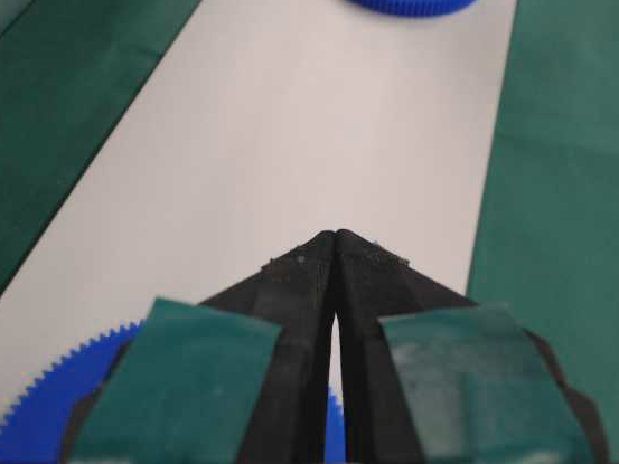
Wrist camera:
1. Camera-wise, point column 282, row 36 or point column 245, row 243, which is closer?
Point column 245, row 243 is in front.
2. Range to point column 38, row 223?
354 millimetres or so.
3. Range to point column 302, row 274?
Point column 302, row 274 sits about 112 millimetres away.
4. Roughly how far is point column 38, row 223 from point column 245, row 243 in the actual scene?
Roughly 104 millimetres.
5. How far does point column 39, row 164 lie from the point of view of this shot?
Approximately 379 millimetres.
